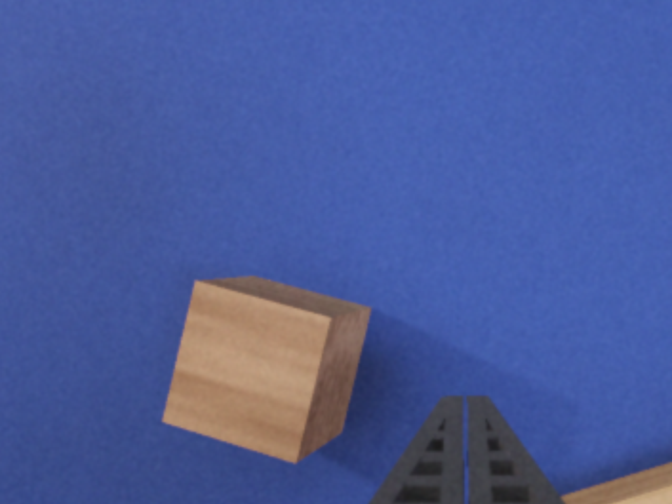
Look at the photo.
Q1. Let me know the depth of the block at pixel column 265, row 366.
A1. Relative to the camera, the block at pixel column 265, row 366 sits at a depth of 7.8 inches.

Q2. what's the real distance the spot at pixel column 99, row 335 to the block at pixel column 265, row 366
A2. A string stretched from the spot at pixel column 99, row 335 to the block at pixel column 265, row 366 would measure 2.7 inches.

Q3. From where this photo was taken, how far away is the spot at pixel column 99, row 335?
A3. Relative to the camera, the spot at pixel column 99, row 335 sits at a depth of 9.8 inches.

Q4. How far away from the viewer does the spot at pixel column 358, row 231 sit?
A4. The range from the camera to the spot at pixel column 358, row 231 is 8.9 inches.

Q5. What is the depth separation between the spot at pixel column 494, row 8 and the spot at pixel column 113, row 318, the farther of the two?
A5. The spot at pixel column 113, row 318 is more remote from the camera than the spot at pixel column 494, row 8 by 1.3 inches.

